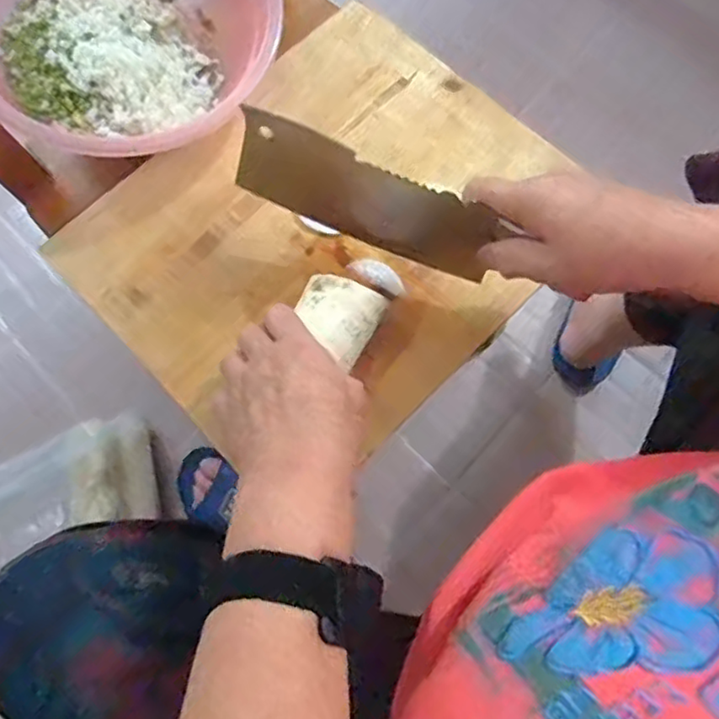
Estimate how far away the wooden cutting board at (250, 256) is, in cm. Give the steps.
Edges: (163, 387), (485, 93)
Real size: about 35.5 cm
Apparent size = sqrt((485 - 163)^2 + (387 - 93)^2) = 436 px
Focal length: about 650 px
Distance = focal length * real size / apparent size = 650 * 35.5 / 436 = 52.9 cm
